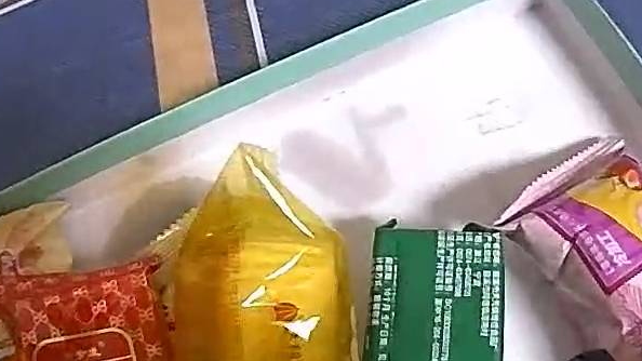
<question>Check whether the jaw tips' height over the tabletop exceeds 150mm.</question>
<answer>no</answer>
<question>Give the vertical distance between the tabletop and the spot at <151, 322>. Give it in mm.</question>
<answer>35mm</answer>
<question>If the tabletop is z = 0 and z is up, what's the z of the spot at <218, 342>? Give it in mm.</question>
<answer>57mm</answer>
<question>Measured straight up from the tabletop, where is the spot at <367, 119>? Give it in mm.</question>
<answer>0mm</answer>
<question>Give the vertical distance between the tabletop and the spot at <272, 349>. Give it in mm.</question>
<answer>56mm</answer>
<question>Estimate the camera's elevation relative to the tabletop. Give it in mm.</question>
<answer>226mm</answer>
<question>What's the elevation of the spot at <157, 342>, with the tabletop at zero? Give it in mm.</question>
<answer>35mm</answer>
